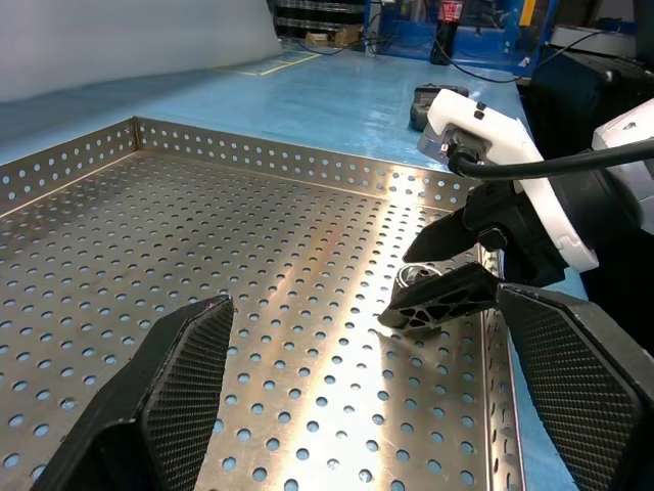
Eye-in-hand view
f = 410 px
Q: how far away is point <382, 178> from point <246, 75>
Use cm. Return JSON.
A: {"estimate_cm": 53.8}
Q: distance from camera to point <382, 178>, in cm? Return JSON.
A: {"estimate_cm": 38.8}
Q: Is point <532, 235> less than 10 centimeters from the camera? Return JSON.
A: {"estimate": false}
